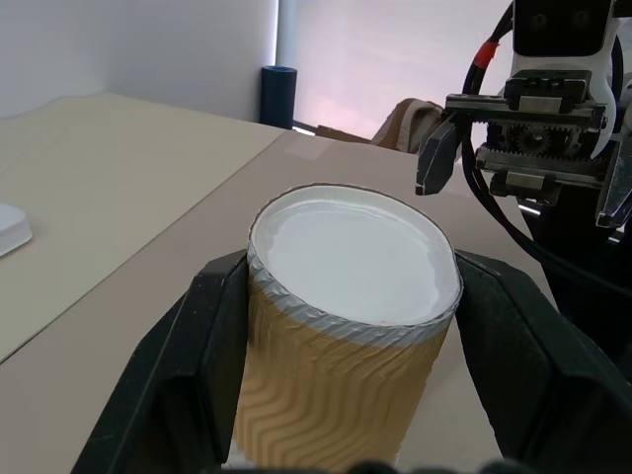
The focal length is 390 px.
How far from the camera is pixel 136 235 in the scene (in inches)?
14.85

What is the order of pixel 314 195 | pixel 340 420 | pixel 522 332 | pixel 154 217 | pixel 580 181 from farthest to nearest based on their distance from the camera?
pixel 154 217 → pixel 580 181 → pixel 314 195 → pixel 340 420 → pixel 522 332

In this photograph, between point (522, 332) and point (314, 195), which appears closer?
point (522, 332)

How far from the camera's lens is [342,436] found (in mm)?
88

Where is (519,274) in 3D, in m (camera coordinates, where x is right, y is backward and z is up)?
(0.041, -0.079, -0.008)

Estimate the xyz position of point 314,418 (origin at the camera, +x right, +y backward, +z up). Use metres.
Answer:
(-0.001, -0.086, -0.040)

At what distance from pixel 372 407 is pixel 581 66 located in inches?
7.51

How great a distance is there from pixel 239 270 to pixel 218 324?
0.021m

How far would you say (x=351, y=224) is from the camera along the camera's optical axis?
10.9 centimetres

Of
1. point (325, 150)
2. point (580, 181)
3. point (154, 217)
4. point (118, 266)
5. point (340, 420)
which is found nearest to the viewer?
point (340, 420)

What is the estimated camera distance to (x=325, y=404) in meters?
0.083

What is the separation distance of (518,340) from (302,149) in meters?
0.602

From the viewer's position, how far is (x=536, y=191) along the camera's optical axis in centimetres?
19.6

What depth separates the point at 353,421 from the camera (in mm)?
86

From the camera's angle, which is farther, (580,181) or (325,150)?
(325,150)

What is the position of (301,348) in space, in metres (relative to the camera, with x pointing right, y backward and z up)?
(-0.003, -0.079, -0.023)

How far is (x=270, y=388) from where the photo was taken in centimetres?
8.9

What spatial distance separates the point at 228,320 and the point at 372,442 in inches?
1.85

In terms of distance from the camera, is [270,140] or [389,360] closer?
[389,360]

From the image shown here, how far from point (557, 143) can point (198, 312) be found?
0.193 meters

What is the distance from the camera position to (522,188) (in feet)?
0.654

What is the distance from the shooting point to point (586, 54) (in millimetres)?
181
